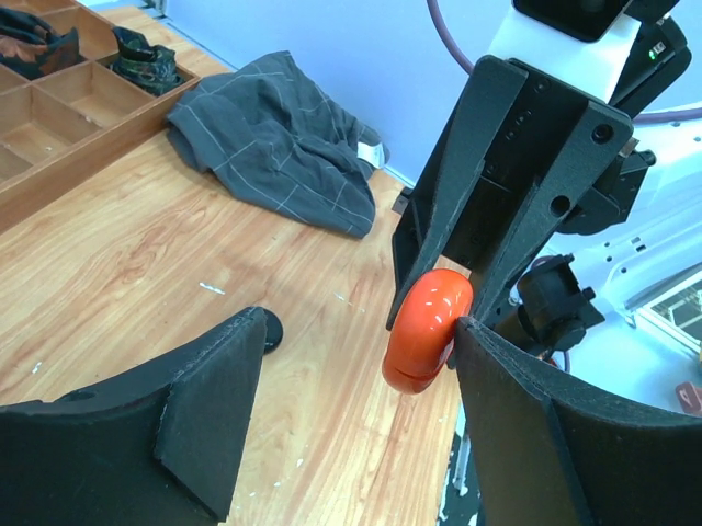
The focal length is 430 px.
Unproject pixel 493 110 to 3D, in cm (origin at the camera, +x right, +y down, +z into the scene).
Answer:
(5.7, -6.6, 18.0)

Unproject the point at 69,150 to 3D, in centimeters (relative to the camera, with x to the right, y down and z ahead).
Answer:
(-27.0, -10.9, 39.7)

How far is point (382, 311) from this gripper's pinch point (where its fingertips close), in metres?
0.369

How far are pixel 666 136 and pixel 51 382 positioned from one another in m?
0.487

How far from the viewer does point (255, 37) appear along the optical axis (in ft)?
2.444

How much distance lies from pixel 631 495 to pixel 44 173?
1.521 feet

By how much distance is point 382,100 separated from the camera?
738 millimetres

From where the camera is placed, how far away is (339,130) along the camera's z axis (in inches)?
24.76

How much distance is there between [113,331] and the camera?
1.188 ft

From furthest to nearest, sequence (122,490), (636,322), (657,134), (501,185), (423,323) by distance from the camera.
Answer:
(636,322)
(657,134)
(501,185)
(423,323)
(122,490)

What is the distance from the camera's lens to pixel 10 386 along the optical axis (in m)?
0.306

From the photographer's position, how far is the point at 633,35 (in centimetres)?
17.9

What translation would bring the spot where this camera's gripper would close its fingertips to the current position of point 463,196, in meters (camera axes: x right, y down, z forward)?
(0.046, -0.048, 0.032)

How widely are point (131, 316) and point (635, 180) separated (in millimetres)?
414

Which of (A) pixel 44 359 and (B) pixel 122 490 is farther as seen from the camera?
(A) pixel 44 359

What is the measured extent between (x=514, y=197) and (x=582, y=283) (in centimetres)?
30.0

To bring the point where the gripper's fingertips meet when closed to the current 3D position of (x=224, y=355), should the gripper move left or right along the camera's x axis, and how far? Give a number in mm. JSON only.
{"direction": "left", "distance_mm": 32}

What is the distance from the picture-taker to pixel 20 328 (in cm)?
33.2

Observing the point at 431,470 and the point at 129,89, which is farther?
the point at 129,89

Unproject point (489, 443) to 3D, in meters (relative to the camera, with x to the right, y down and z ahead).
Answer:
(0.032, 0.043, 0.104)

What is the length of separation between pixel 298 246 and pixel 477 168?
0.360m

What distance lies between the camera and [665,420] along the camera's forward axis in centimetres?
5.9

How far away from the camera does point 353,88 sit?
74.2cm

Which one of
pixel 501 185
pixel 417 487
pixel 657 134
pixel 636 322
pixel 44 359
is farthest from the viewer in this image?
pixel 636 322

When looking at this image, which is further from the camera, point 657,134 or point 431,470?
point 431,470

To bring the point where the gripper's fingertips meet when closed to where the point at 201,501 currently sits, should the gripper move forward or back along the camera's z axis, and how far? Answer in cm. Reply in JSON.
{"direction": "back", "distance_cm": 5.6}

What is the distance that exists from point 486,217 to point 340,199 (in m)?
0.362
